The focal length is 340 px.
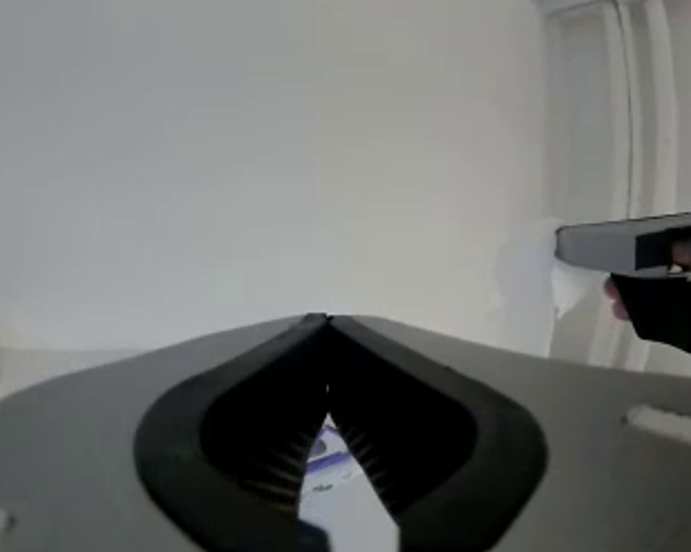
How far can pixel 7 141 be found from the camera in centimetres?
36.9

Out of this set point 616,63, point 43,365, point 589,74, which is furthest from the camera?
point 589,74

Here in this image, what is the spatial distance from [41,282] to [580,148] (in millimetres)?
1974

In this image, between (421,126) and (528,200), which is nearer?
(421,126)

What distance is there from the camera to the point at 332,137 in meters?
0.70

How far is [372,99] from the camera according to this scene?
738 millimetres

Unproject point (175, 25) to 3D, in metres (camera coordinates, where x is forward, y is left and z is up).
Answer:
(0.449, 0.316, 0.437)

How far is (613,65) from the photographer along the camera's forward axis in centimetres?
105.7

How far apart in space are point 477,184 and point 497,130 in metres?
0.23

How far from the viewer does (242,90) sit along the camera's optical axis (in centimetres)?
56.2

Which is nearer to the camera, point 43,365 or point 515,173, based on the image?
point 43,365

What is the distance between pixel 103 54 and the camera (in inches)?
15.90

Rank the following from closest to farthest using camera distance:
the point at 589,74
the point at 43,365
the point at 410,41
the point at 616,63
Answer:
the point at 43,365 < the point at 410,41 < the point at 616,63 < the point at 589,74

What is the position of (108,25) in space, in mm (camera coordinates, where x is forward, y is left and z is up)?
(387, 418, 402)

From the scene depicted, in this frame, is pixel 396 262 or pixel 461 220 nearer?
pixel 396 262

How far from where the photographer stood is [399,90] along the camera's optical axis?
2.556 ft

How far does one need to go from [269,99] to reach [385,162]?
0.34m

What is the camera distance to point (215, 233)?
62.5cm

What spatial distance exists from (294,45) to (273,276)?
0.50m

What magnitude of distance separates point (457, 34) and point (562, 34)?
37.42 inches

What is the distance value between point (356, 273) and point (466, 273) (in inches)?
18.36

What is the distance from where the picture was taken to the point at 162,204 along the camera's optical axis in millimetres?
552

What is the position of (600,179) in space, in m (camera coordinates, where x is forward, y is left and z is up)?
(1.334, -1.182, 0.354)
